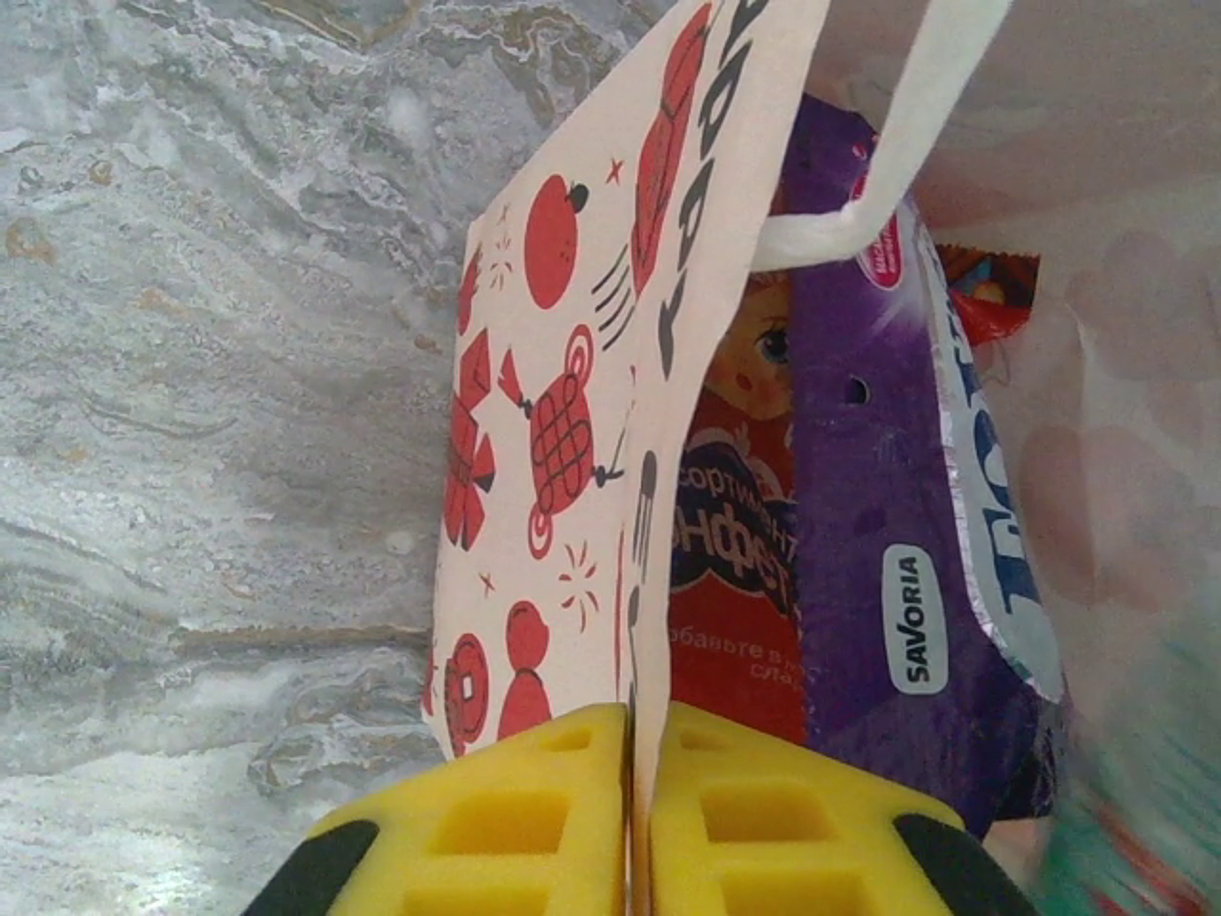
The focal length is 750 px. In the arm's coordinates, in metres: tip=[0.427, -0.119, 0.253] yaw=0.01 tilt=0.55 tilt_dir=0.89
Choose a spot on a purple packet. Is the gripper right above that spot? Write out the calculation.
Purple packet: pixel (888, 405)
Going straight down, the gripper lands at: (427, 527)
Gap right in the image ≈ 0.071 m
Gap up in the image ≈ 0.043 m
Image right, in the arm's axes = (cos(yaw), sin(yaw)) = (cos(0.01), sin(0.01)) = (1.000, 0.010)
Image up, in the arm's axes = (-sin(yaw), cos(yaw)) = (-0.010, 1.000)
Move = gap right · image right + gap up · image up = 0.071 · (1.000, 0.010) + 0.043 · (-0.010, 1.000) = (0.071, 0.044) m
Goal = tip + move = (0.427, -0.119) + (0.071, 0.044) = (0.498, -0.075) m
Length of the move = √(0.071² + 0.044²) = 0.084 m
Lined up (within 0.02 m)? 0.084 ≥ 0.02, so no
